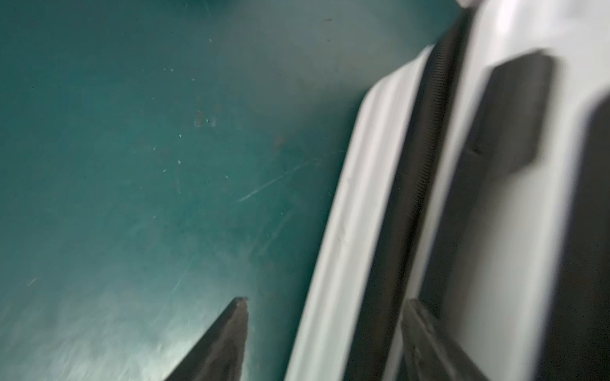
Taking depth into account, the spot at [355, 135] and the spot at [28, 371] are 26.3 cm apart.
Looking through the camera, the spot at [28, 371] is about 17.5 cm away.
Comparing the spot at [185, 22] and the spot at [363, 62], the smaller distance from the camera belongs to the spot at [185, 22].
